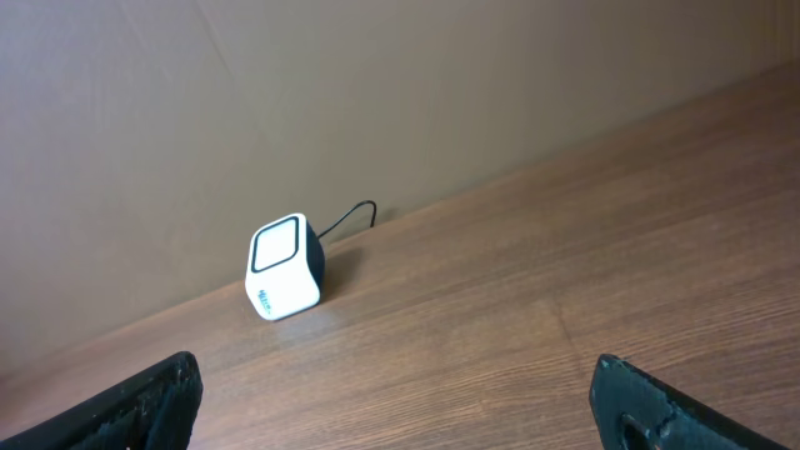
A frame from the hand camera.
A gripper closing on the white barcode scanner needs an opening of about 0.108 m.
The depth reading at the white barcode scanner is 0.511 m.
